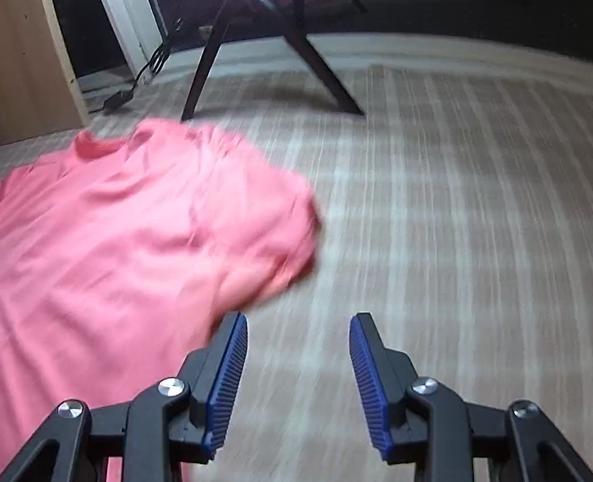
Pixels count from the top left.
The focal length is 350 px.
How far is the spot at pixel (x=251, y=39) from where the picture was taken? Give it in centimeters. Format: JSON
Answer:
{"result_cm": 44.6}
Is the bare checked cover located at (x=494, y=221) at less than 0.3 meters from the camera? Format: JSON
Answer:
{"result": true}
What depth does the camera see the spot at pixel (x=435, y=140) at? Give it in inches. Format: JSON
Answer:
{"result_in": 11.5}
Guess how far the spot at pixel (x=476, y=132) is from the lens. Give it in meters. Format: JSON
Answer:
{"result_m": 0.293}
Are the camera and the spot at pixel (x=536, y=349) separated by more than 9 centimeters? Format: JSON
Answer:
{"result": true}
